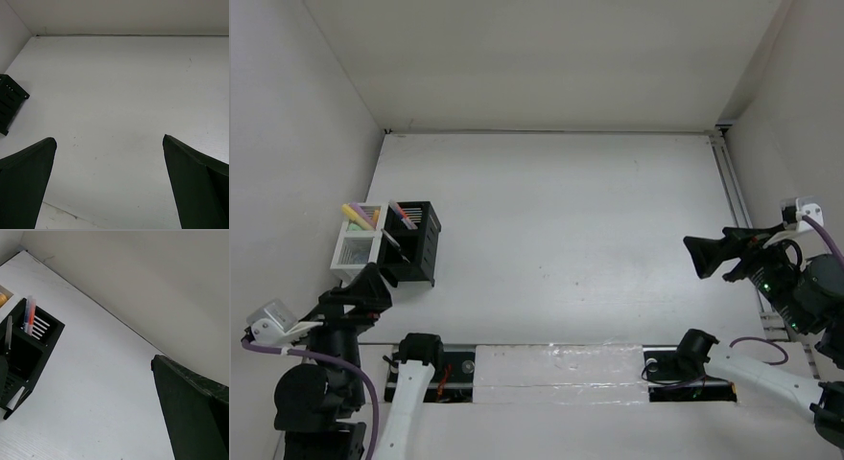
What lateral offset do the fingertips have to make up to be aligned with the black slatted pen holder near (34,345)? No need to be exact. That's 9 cm left.
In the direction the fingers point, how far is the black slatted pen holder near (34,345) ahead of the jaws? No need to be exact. Looks like 19 cm.
